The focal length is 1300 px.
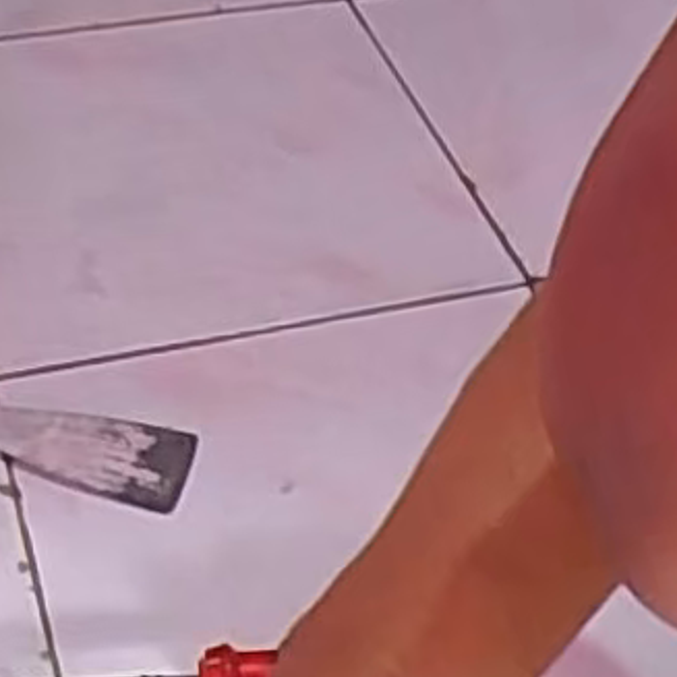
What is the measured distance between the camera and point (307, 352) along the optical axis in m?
0.68

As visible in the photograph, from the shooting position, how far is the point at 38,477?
1.962 ft

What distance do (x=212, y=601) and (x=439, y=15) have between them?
51.5 centimetres

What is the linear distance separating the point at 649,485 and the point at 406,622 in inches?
4.15

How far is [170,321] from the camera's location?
0.68m

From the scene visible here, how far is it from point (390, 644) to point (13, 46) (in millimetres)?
664

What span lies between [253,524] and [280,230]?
0.21m

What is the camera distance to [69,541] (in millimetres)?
576

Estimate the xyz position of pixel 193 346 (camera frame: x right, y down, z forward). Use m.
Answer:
(-0.076, 0.005, 0.672)

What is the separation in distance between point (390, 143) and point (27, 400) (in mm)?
297

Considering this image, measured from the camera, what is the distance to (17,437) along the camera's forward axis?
2.007ft

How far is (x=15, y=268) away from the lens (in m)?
0.69

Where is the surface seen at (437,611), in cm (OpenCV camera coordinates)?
(2.3, 6.3, 29.6)

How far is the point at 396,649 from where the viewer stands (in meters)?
0.29

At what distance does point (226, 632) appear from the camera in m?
0.54

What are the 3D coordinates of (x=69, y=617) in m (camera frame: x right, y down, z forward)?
(-0.117, 0.121, 0.548)

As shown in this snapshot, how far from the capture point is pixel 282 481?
2.008ft
